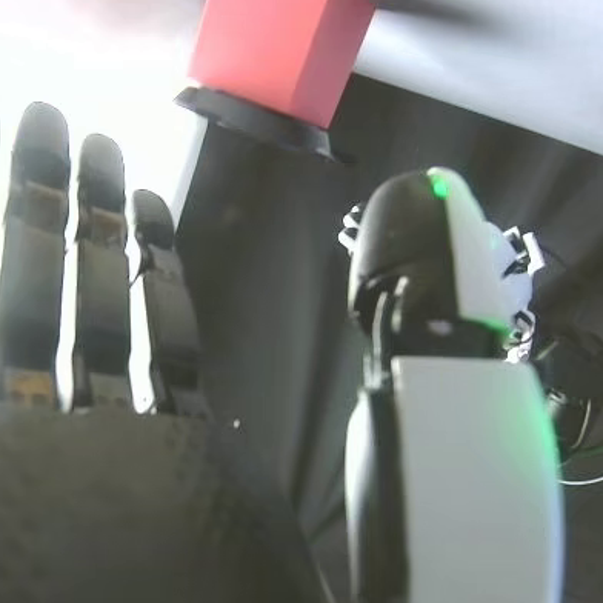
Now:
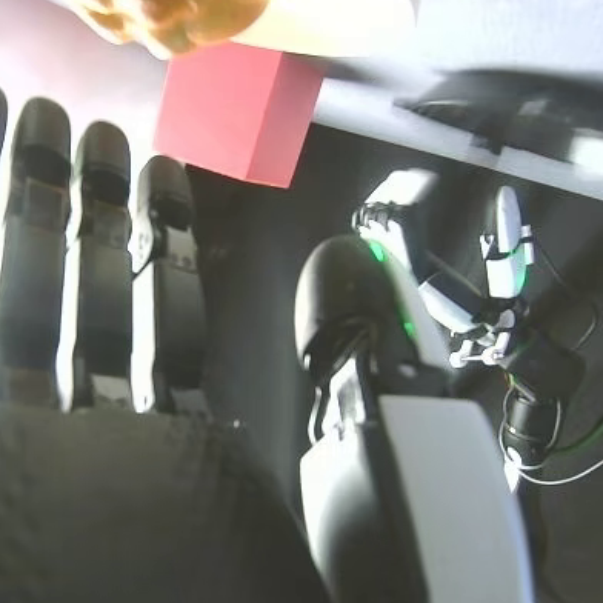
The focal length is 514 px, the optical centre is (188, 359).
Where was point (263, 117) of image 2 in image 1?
[312, 43]
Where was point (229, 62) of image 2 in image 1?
out of view
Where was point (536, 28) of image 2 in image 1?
out of view
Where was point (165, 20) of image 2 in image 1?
out of view
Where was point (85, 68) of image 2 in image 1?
out of view
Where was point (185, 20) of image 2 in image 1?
out of view
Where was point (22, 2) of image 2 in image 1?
out of view
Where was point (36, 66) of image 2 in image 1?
out of view
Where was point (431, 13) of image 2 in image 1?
out of view
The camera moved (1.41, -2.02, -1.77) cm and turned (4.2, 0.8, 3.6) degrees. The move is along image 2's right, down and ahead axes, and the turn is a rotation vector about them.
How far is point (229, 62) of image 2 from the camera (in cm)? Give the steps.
Match in image 1: out of view, so can't triangulate
Depth ~ 48.3 cm
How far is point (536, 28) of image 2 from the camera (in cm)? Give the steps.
Match in image 1: out of view, so can't triangulate
Depth ~ 24.7 cm
